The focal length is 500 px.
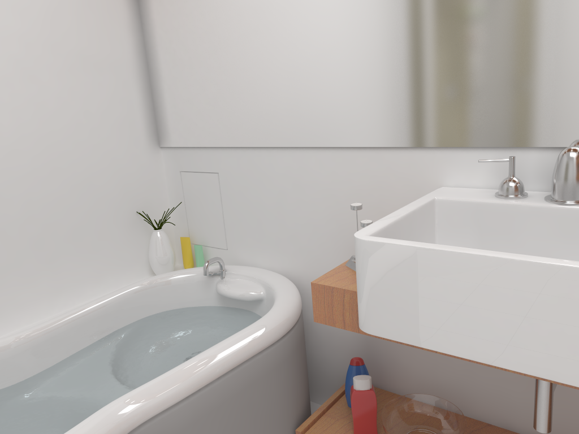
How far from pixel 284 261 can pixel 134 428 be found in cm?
92

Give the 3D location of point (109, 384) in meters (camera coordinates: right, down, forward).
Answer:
(-0.54, 0.50, 1.51)

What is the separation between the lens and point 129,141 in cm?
210

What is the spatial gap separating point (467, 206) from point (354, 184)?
44cm

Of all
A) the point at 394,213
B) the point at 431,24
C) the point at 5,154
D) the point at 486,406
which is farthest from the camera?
the point at 5,154

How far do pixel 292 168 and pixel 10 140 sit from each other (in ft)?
3.21

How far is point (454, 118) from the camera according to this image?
55.5 inches

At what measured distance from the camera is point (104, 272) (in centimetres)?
206

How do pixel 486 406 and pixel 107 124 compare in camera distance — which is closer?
pixel 486 406

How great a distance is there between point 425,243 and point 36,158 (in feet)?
4.77

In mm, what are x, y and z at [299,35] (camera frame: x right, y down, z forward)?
(34, -596, 1648)

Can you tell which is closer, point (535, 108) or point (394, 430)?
point (535, 108)

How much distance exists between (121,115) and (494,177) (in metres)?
1.46

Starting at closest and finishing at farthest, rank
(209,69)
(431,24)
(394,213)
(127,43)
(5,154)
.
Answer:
(394,213) < (431,24) < (5,154) < (209,69) < (127,43)

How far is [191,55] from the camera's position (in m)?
1.97

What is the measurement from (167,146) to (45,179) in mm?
535

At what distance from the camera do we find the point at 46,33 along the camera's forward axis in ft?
5.88

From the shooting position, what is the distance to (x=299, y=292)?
6.36ft

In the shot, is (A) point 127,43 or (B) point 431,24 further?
(A) point 127,43

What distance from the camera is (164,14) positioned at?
200cm

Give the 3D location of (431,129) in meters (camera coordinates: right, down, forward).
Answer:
(0.41, -0.25, 1.46)

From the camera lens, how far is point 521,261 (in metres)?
0.86

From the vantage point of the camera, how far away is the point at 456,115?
55.3 inches
